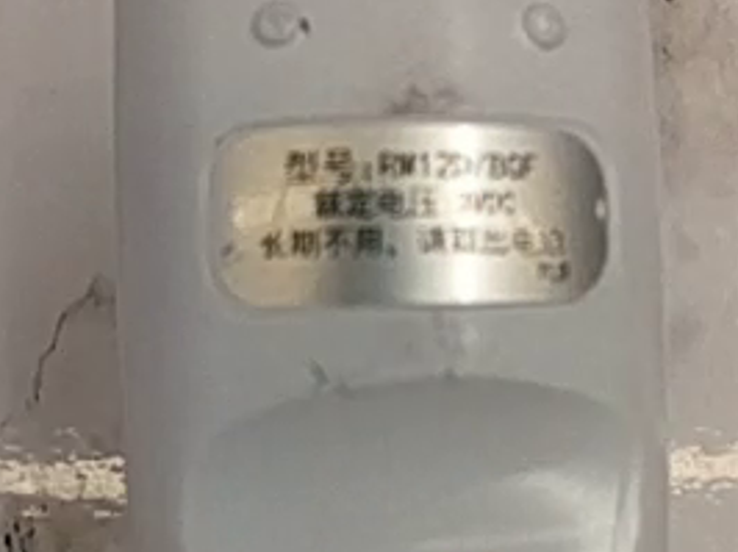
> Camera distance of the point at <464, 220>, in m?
0.064 m
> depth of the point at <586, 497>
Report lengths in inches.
2.5 in
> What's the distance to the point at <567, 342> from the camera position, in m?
0.065 m
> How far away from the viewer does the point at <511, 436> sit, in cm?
6.3 cm
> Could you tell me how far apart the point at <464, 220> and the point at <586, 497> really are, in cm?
2.1 cm
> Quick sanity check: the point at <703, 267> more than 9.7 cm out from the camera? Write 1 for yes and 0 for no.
1
